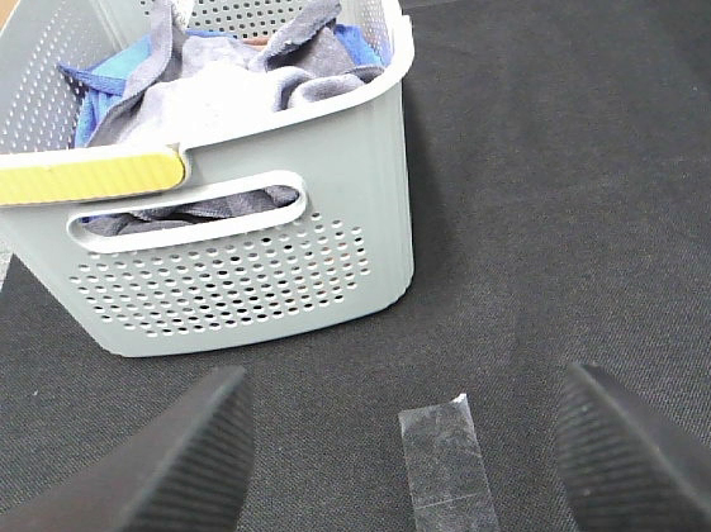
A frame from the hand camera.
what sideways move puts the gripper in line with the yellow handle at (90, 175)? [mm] Left by 138 millimetres.
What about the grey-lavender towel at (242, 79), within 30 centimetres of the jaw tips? No.
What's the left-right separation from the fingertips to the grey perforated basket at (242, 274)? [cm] Left by 9.0 centimetres.
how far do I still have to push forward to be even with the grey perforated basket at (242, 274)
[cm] 23.6 centimetres.
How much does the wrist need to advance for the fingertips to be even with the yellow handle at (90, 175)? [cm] 17.6 centimetres.
